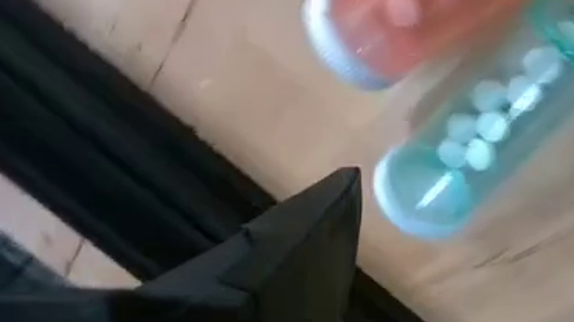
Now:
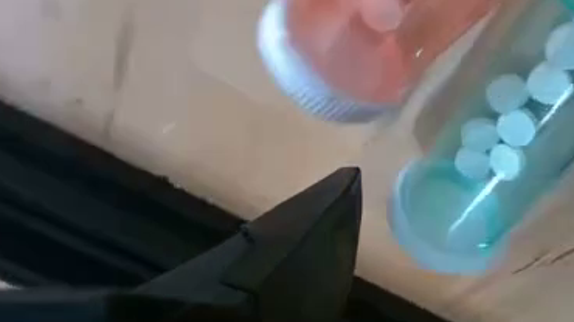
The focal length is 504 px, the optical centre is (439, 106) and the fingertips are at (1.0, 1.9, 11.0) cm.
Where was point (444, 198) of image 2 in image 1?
[424, 179]
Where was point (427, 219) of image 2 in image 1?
[406, 192]
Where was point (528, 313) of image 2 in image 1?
[481, 313]
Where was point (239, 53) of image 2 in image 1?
[281, 25]
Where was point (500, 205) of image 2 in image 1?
[469, 192]
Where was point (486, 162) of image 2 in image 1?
[463, 153]
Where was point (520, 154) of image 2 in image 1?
[491, 148]
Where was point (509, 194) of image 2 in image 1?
[478, 181]
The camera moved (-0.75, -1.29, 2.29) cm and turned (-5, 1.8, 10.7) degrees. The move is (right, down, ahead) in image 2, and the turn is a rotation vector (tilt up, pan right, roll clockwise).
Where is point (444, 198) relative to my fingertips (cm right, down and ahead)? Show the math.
In image 1: (424, 179)
Lens distortion: small
Without the rotation = (424, 179) rotated by (5, -1.8, -10.7) degrees = (418, 138)
Parallax in y = 138 - 198 = -60 px
Pixels from centre = 138 - 106 = 32 px
Depth = (focal length × move down - pixels from centre × move ahead) / parallax = (504 × (-1.29) - 32 × 2.29) / (-60) = (-650.16 - 73.28) / (-60) = -723.44 / (-60) = 12.1 cm
Right of the camera = (x - centre x) × depth / focal length = (444 - 439) × 12.1 / 504 = 0.1 cm
Down from the camera = (y - centre y) × depth / focal length = (198 - 106) × 12.1 / 504 = 2.2 cm
Offset = (right, down, depth) - fingertips = (0.1, 2.2, 12.1) - (1.0, 1.9, 11.0) = (-0.9, 0.3, 1.1) cm
Between the fingers? maybe
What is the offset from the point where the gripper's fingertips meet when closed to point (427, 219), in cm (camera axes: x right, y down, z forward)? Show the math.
In image 1: (406, 192)
Lens distortion: small
Without the rotation = (406, 192) rotated by (5, -1.8, -10.7) degrees = (403, 154)
Parallax in y = 154 - 219 = -65 px
Pixels from centre = 154 - 106 = 48 px
Depth = (focal length × move down - pixels from centre × move ahead) / parallax = (504 × (-1.29) - 48 × 2.29) / (-65) = (-650.16 - 109.92) / (-65) = -760.08 / (-65) = 11.7 cm
Right of the camera = (x - centre x) × depth / focal length = (427 - 439) × 11.7 / 504 = -0.3 cm
Down from the camera = (y - centre y) × depth / focal length = (219 - 106) × 11.7 / 504 = 2.6 cm
Offset = (right, down, depth) - fingertips = (-0.3, 2.6, 11.7) - (1.0, 1.9, 11.0) = (-1.3, 0.7, 0.7) cm
Between the fingers? yes
